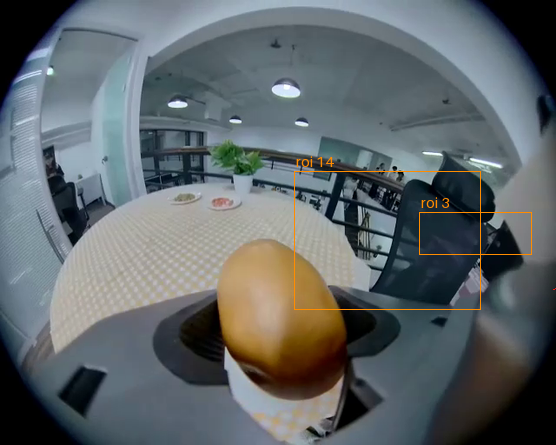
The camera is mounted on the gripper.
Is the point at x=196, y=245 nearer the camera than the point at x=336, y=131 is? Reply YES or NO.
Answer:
YES
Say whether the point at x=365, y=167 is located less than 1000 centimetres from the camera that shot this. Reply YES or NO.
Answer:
YES
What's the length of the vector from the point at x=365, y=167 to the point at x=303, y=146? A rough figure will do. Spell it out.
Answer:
Three hundred thirty-six centimetres
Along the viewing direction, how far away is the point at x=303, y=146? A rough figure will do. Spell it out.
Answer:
Five hundred seventy-three centimetres
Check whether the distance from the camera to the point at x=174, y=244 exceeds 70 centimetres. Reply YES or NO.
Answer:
NO
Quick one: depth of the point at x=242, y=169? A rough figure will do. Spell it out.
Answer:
Fifty-eight centimetres
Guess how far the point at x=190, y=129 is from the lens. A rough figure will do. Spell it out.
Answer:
Four hundred nineteen centimetres
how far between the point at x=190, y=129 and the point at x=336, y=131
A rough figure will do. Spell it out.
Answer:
Six hundred twenty-nine centimetres
